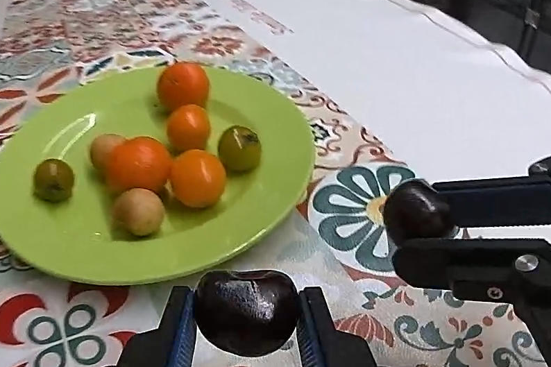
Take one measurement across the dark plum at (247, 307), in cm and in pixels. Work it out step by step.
Actual size ≈ 2.5 cm
Endpoints: (247, 271), (248, 357)
Apparent size = √((248 - 247)² + (357 - 271)²) = 86 px
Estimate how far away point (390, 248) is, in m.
0.232
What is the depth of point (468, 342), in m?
0.185
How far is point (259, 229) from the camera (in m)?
0.219
